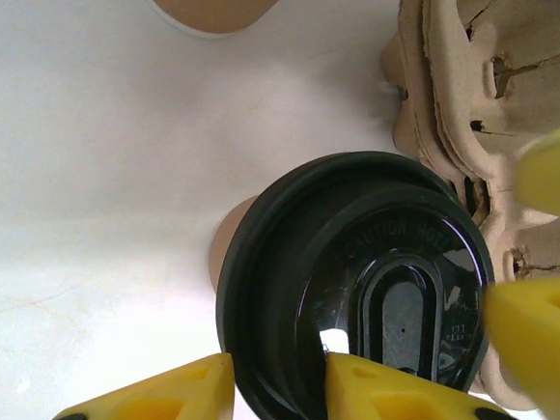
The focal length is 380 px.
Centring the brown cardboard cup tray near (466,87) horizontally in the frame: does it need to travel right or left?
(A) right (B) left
B
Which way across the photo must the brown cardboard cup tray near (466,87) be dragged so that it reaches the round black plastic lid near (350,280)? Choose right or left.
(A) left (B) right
A
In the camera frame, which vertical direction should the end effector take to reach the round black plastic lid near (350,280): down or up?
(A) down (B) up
B
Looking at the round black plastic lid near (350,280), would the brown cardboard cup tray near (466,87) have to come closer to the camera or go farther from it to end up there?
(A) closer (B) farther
A
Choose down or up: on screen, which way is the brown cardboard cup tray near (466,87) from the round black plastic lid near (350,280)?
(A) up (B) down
A
